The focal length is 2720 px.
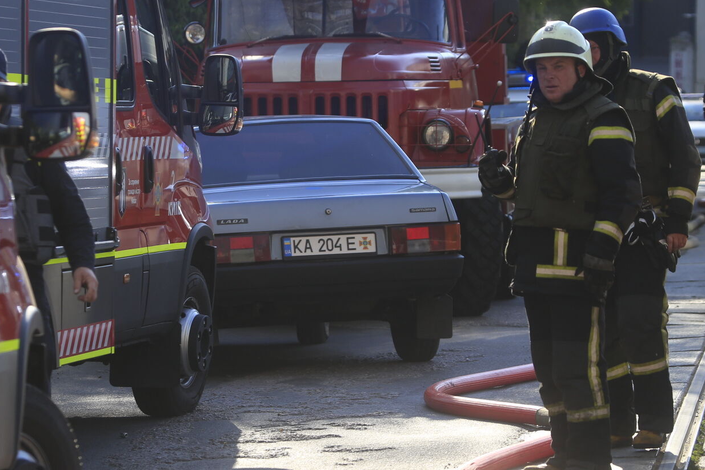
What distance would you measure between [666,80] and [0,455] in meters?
5.47

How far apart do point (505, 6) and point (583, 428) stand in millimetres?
13255

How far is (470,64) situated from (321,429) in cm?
1026

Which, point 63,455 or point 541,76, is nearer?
point 63,455

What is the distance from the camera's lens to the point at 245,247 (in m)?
16.4

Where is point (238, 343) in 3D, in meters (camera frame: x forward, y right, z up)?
(20.51, -0.86, -0.82)

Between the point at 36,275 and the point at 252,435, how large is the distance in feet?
10.8

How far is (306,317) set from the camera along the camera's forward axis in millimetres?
17058

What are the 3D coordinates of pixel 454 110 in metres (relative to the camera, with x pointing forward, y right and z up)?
(22.56, 0.84, 1.03)

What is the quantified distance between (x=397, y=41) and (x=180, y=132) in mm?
8575

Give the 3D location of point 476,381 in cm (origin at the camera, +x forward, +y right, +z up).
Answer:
(1512, 69, -81)

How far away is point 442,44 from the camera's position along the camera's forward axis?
75.7 feet

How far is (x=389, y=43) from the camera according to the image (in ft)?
75.2

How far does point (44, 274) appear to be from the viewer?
1113 cm

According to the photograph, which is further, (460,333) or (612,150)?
(460,333)

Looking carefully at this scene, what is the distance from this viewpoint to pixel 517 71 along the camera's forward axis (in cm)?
5025

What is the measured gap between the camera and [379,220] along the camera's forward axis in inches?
654

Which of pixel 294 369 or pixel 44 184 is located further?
pixel 294 369

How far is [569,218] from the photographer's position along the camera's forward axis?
35.1ft

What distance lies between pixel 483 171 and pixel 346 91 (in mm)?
11246

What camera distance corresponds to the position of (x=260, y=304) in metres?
16.8

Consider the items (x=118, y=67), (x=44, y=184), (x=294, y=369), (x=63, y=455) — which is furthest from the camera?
(x=294, y=369)

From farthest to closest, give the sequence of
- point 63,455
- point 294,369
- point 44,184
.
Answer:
1. point 294,369
2. point 44,184
3. point 63,455
